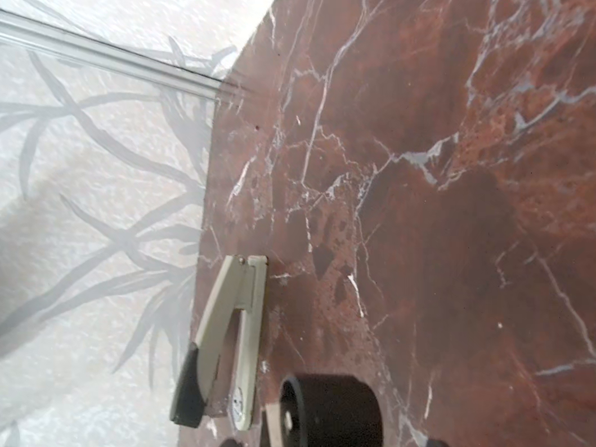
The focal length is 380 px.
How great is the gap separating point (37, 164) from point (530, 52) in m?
0.741

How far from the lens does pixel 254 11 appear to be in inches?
21.19

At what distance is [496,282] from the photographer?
0.135 meters

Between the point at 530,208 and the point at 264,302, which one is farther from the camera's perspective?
the point at 264,302

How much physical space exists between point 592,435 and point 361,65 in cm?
21.5

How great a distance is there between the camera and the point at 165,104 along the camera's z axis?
0.751 meters

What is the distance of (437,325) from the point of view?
15.9 centimetres

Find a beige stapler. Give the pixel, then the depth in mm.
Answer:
(217,323), 347 mm

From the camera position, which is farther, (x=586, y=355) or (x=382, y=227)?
(x=382, y=227)

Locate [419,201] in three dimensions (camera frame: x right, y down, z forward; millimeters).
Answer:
(59, -9, 179)

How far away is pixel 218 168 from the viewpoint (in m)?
0.616

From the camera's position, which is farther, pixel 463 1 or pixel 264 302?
pixel 264 302

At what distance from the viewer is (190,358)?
33.9 centimetres

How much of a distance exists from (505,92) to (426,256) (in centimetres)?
7.1

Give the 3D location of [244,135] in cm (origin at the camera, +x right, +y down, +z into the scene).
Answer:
(-6.5, -10.3, 49.3)

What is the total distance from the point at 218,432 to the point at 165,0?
1.740 ft

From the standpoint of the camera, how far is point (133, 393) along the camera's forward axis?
2.358 ft

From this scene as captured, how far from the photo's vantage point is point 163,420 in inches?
29.00
